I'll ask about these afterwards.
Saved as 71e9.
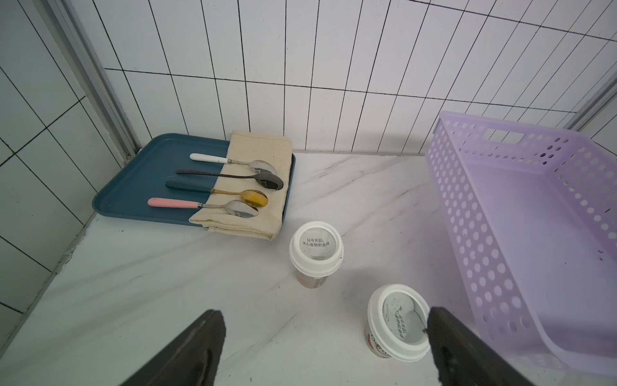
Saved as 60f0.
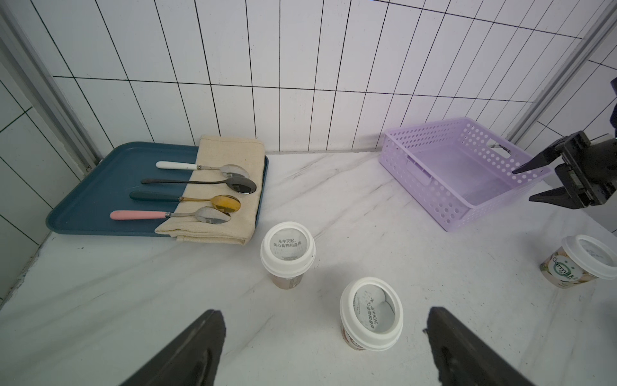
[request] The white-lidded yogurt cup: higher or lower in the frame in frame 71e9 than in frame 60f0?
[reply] Higher.
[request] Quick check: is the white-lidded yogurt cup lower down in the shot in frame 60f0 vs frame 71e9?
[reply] Yes.
